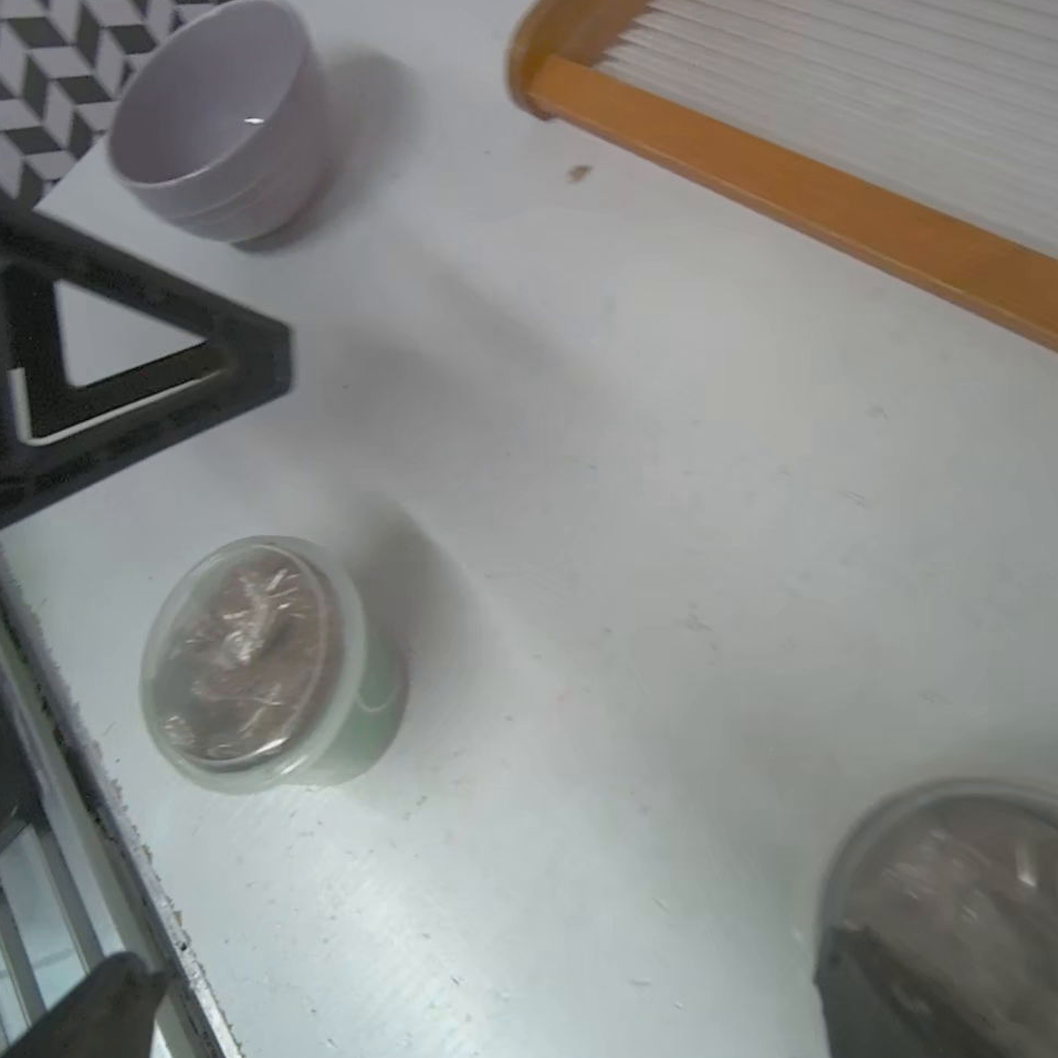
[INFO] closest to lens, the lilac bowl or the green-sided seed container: the green-sided seed container
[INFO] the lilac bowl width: 10 centimeters
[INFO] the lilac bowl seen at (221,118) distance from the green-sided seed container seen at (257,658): 32 centimeters
